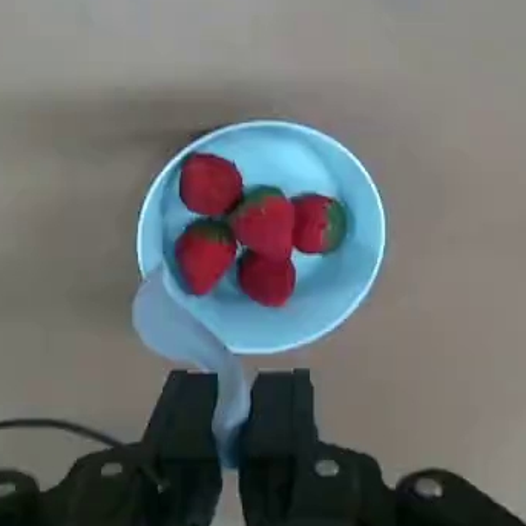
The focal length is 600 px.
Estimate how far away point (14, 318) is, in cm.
32.4
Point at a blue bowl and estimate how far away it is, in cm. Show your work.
Pixel: (295, 158)
Opposite edges: (177, 155), (356, 306)
Size in pixels = √((356 - 177)² + (306 - 155)²) = 234 px
Actual size ≈ 11.7 cm
Depth = focal length × actual size / size in pixels = 600 × 11.7 / 234 = 30.0 cm
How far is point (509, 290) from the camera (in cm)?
37.4
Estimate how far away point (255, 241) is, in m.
0.292
